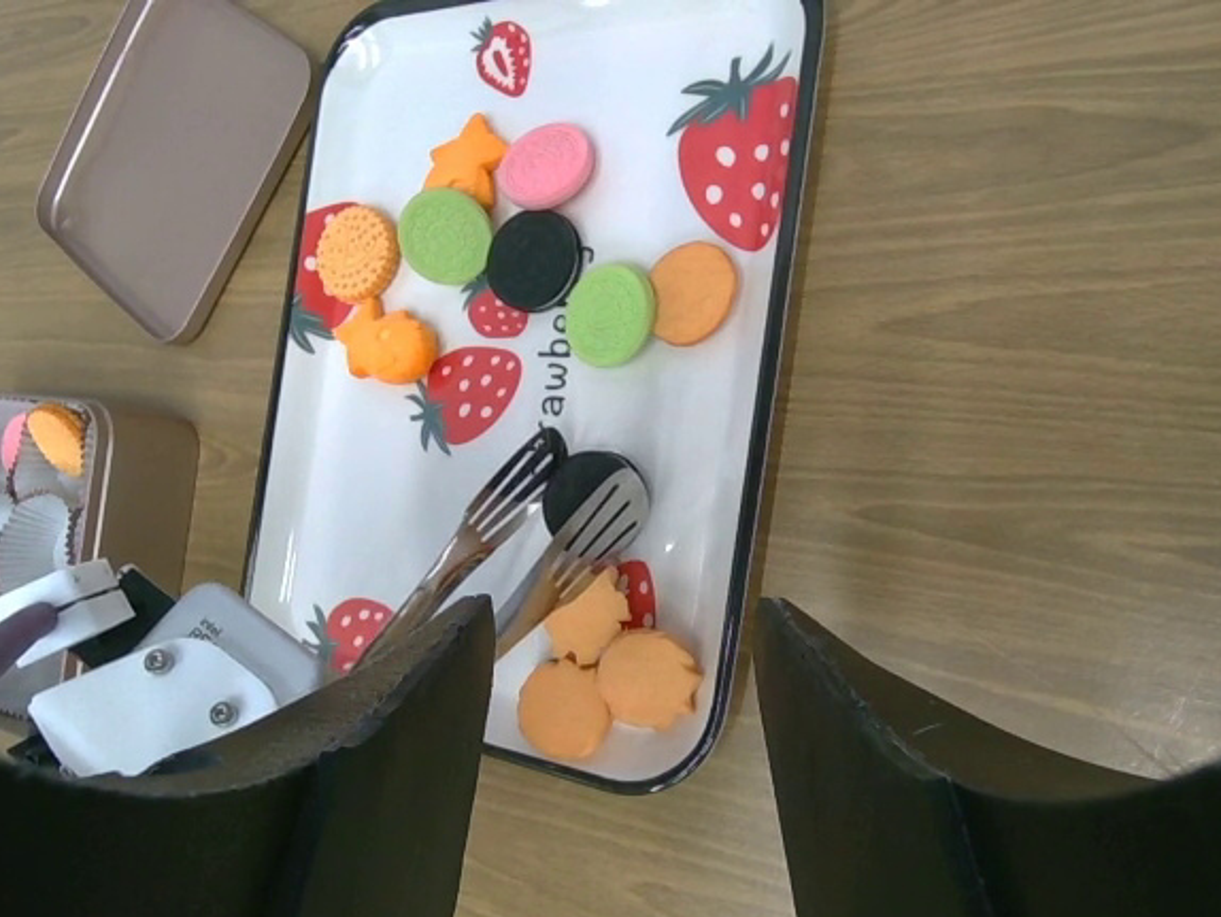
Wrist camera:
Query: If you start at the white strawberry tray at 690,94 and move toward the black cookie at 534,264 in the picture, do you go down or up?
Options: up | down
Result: down
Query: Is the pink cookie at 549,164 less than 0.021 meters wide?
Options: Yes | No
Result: No
